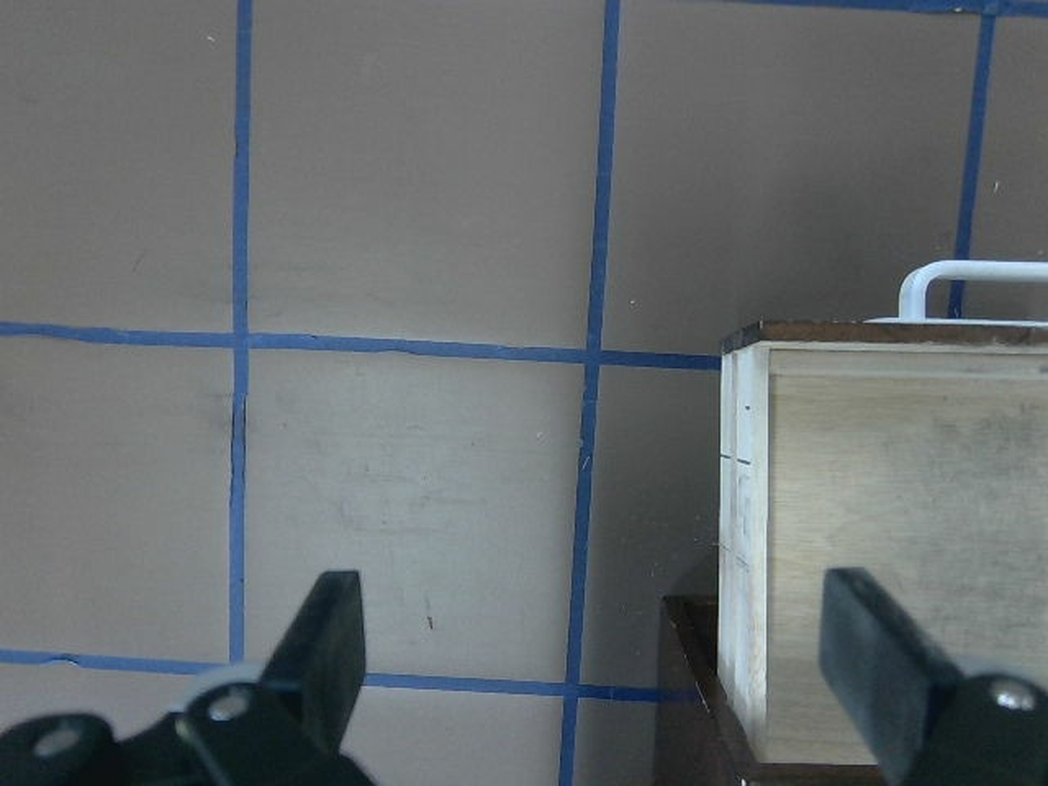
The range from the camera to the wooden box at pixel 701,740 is 0.392 m.
